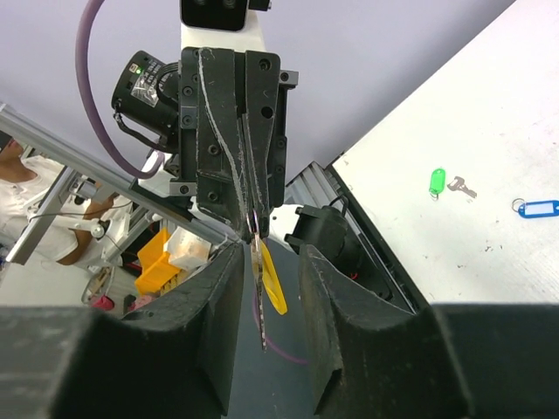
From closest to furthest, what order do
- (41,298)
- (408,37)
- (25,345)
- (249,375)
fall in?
1. (25,345)
2. (249,375)
3. (408,37)
4. (41,298)

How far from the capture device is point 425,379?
0.111ft

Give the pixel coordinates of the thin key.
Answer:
(258, 297)

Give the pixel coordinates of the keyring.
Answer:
(272, 281)

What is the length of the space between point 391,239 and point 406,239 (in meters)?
0.026

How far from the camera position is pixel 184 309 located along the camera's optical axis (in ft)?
0.255

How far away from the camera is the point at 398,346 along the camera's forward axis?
4.1 cm

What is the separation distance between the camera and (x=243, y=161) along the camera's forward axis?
0.589 ft

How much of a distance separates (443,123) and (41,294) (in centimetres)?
266.3

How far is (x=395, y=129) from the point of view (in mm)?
685

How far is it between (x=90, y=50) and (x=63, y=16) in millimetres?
57

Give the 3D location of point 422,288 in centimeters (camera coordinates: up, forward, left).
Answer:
(-11.6, 49.6, -20.9)

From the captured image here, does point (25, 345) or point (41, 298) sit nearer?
point (25, 345)

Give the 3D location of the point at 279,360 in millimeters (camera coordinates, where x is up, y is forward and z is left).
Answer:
(-268, 604, -2)

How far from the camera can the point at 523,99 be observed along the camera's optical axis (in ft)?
1.738

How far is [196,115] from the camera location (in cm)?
21.7

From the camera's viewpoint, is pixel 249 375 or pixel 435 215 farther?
pixel 249 375

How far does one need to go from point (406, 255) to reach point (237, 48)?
426 mm

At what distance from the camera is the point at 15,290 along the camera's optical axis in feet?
7.251
